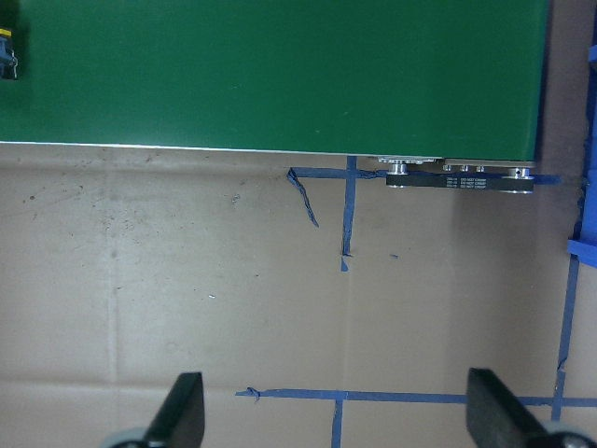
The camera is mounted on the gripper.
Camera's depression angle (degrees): 83
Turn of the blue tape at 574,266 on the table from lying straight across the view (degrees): 88
